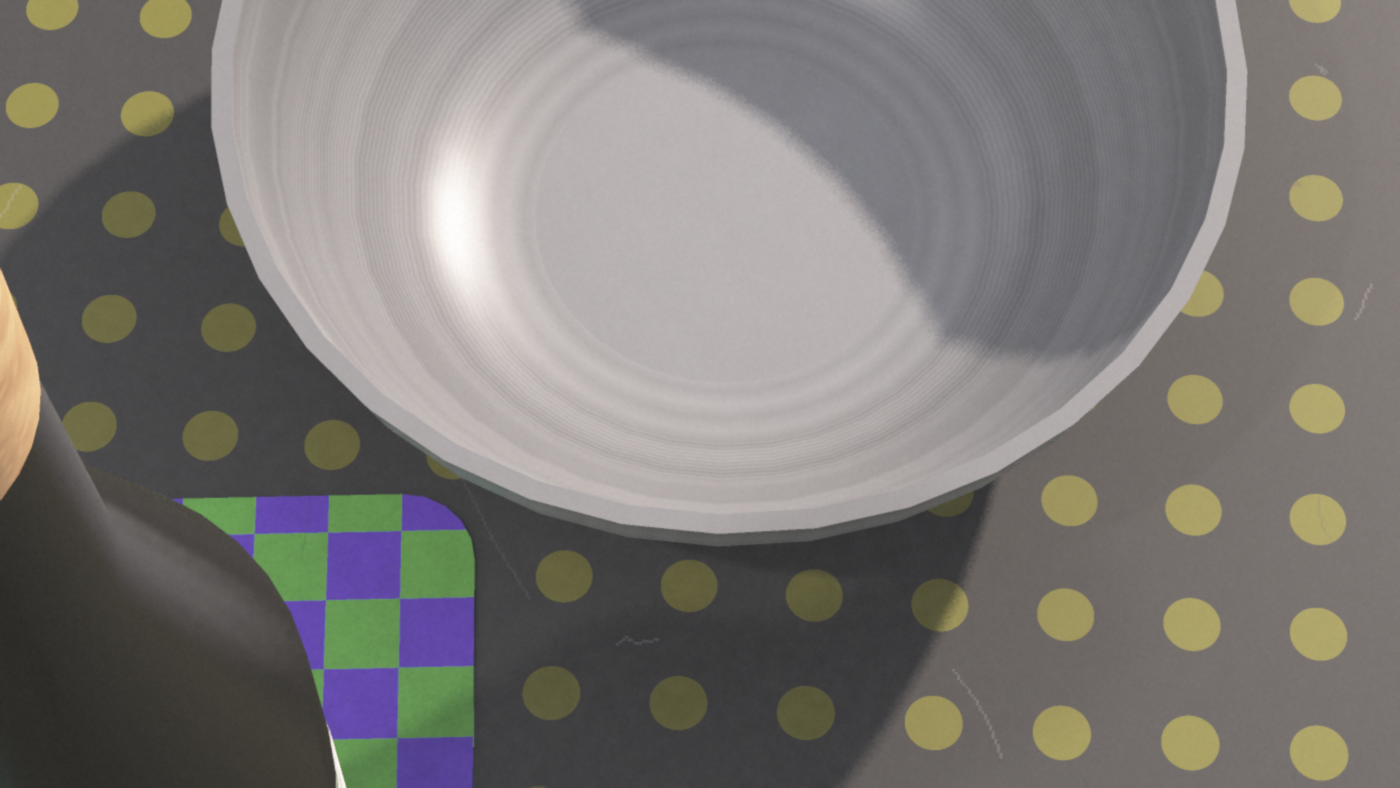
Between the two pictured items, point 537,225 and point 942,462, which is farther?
point 537,225

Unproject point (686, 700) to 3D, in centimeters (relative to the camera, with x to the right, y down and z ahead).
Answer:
(-0.2, 4.7, 48.4)

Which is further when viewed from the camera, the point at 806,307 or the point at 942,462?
the point at 806,307

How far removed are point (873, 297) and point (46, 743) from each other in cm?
23.7

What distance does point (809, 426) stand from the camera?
0.50 metres

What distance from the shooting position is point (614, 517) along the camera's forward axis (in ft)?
1.45

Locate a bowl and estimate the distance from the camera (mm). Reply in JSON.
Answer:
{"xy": [729, 234], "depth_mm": 516}

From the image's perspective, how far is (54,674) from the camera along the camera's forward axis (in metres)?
0.29

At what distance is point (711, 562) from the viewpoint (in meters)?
0.49

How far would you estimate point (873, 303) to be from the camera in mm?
510

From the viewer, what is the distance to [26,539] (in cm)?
27.1

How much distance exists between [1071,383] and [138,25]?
174 mm

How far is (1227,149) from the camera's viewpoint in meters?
0.47

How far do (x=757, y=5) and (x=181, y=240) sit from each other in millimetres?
103

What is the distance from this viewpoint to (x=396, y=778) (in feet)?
1.56

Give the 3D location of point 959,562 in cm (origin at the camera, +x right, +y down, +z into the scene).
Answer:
(4.0, 2.6, 49.4)

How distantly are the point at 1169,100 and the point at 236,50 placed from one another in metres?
0.14
